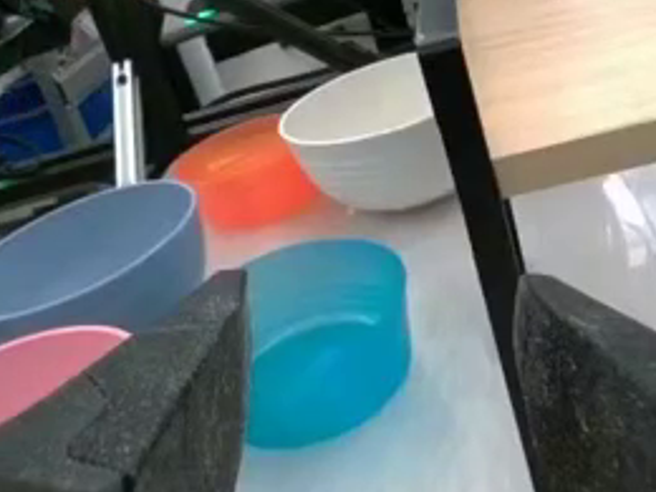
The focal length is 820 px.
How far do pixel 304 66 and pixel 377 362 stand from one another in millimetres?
729

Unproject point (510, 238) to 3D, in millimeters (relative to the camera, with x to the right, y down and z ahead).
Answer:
(49, -2, 221)

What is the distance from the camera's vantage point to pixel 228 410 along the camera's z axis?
92mm

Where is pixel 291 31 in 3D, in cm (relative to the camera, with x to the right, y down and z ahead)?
(-3.6, -20.9, 77.6)

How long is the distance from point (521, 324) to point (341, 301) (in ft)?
1.09

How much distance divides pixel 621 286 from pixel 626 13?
0.515 feet

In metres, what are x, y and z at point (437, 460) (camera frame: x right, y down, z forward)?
(0.043, 0.085, 0.334)

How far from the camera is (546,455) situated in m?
0.10

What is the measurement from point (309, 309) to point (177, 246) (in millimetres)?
79

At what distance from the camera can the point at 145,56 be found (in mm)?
806

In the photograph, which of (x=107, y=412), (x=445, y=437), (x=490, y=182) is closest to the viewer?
(x=107, y=412)

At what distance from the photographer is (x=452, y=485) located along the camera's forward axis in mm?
320

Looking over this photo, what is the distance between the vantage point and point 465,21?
0.34 meters

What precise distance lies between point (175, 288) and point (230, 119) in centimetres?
44.2

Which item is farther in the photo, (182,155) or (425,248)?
(182,155)

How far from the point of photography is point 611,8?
0.29 metres

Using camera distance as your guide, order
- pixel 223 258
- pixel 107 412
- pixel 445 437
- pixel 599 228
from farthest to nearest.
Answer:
pixel 223 258 → pixel 599 228 → pixel 445 437 → pixel 107 412

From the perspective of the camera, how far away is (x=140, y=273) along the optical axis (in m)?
0.42

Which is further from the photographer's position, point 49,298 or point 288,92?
point 288,92

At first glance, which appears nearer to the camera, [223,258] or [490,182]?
[490,182]

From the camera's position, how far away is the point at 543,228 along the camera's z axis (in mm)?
463

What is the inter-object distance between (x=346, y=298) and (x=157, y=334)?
352 mm

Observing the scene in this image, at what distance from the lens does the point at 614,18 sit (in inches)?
11.03
